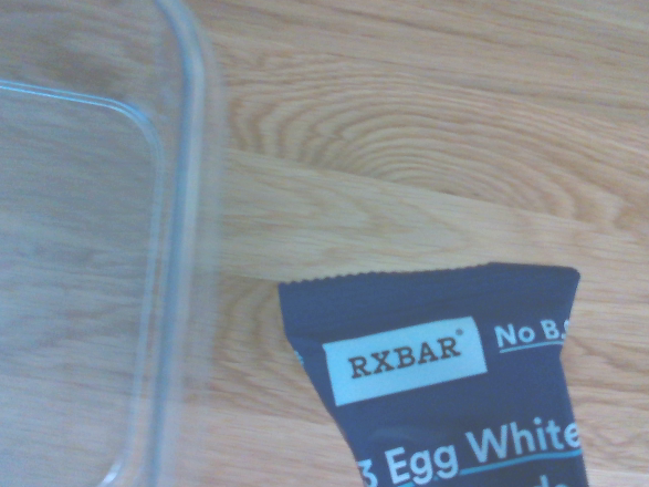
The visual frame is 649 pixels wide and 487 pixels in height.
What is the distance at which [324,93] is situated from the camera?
0.28 metres

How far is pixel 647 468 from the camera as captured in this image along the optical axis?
272 millimetres

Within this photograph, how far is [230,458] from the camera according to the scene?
0.24m

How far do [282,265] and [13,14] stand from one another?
0.456 feet

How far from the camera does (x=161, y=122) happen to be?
0.856 feet

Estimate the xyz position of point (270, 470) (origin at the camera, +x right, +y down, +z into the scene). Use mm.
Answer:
(-20, 83, 245)

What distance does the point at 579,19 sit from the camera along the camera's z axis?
0.31 m

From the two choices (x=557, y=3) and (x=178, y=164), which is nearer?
(x=178, y=164)

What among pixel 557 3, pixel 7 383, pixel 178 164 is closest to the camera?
pixel 7 383

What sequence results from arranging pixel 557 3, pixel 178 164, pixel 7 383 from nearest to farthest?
pixel 7 383
pixel 178 164
pixel 557 3

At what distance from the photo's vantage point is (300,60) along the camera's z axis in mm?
278

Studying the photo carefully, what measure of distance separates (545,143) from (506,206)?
35mm

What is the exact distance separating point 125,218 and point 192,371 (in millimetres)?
62

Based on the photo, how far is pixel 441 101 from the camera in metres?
0.29

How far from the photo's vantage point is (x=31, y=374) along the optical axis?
23.6cm

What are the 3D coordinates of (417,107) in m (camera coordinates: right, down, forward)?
(0.039, -0.058, 0.285)

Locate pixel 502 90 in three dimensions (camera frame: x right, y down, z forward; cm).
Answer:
(7.8, -6.7, 29.5)

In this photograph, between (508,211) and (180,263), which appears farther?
(508,211)

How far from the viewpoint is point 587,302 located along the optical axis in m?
0.28

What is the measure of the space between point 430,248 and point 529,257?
4.3cm

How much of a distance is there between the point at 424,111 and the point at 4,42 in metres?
0.17

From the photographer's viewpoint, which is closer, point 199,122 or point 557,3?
point 199,122

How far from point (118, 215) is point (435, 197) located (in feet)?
0.41
